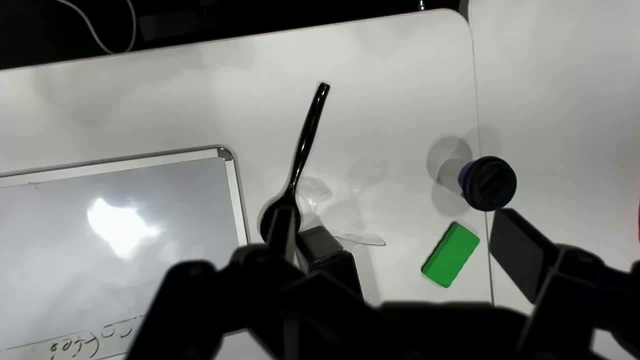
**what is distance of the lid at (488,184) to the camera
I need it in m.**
0.503 m.

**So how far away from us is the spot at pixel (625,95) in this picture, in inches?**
26.2 in.

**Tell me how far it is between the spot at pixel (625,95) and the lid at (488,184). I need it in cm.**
39.5 cm.

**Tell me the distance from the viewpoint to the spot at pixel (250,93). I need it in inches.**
19.9 in.

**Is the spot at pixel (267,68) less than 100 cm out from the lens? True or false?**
True.

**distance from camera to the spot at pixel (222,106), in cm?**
49.9 cm.

